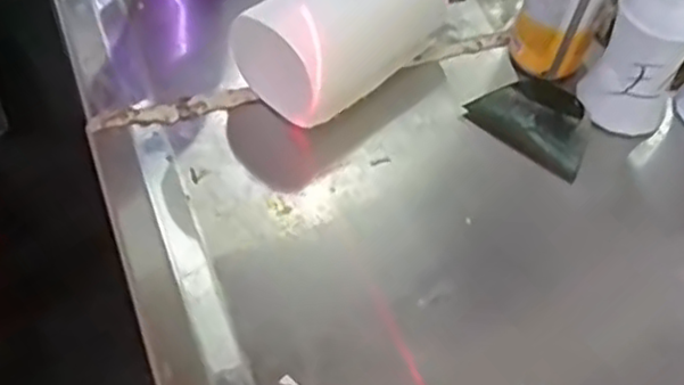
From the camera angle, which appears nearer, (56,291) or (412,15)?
(412,15)

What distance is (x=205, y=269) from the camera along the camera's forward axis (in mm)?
426

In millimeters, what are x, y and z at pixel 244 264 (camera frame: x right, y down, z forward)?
(-54, 40, 433)

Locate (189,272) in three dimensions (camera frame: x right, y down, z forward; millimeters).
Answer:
(-82, 43, 420)

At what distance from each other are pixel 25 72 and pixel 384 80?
1009 millimetres

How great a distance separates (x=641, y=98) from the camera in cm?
49.3

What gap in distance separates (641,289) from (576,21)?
0.187 meters

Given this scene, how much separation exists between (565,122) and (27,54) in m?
1.090

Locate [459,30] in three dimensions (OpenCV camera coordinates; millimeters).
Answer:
(86, -119, 567)

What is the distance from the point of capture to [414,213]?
1.639ft

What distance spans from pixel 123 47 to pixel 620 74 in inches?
13.73

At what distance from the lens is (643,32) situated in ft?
1.499

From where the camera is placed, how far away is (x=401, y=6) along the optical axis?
1.628 feet

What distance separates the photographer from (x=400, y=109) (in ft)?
1.747

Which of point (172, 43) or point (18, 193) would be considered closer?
point (172, 43)

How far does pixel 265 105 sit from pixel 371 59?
0.075 meters

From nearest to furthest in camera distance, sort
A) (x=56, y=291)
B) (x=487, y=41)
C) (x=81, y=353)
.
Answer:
(x=487, y=41) → (x=81, y=353) → (x=56, y=291)

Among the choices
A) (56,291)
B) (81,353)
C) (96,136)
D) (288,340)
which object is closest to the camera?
(288,340)

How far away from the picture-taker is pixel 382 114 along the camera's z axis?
52.5 centimetres

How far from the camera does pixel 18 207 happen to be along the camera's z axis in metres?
1.001

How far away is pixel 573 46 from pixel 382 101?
0.131m

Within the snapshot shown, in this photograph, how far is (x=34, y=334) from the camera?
912 mm

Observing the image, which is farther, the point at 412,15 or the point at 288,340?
the point at 412,15
